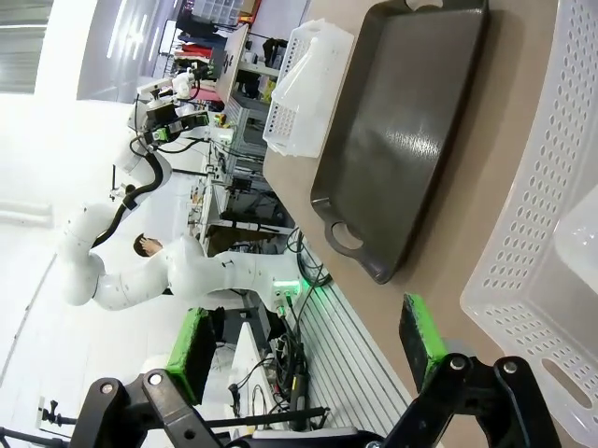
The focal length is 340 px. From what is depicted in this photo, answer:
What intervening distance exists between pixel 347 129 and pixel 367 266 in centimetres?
25.7

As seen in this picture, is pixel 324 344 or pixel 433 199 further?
pixel 324 344

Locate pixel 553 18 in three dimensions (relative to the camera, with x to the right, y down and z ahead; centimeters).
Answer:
(25.0, -21.2, 21.3)

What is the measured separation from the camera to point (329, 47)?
0.576m

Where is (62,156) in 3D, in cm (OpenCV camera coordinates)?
(-309.7, -99.0, 356.3)

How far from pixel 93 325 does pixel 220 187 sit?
6.663ft

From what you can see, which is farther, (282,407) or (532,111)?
(282,407)

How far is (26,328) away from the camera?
2.584m

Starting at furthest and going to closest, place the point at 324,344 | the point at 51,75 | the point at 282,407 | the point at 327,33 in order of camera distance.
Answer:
the point at 51,75
the point at 282,407
the point at 324,344
the point at 327,33

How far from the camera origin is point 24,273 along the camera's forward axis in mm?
3066

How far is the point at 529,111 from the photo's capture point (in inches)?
10.13

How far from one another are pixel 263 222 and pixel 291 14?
3.158m

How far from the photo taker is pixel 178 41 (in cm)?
363.8

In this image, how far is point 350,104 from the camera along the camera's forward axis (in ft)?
1.818

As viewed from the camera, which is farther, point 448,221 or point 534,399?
point 448,221

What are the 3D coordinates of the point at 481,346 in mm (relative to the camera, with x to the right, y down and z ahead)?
(181, 114, 290)

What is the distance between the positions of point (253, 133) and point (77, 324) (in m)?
2.671

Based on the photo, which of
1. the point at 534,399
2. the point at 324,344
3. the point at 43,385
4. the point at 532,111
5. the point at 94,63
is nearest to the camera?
the point at 534,399

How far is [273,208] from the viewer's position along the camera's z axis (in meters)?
3.104

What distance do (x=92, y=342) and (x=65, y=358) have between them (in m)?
0.353

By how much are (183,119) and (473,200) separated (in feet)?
1.957

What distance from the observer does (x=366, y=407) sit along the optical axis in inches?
26.28

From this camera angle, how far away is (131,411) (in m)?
0.086
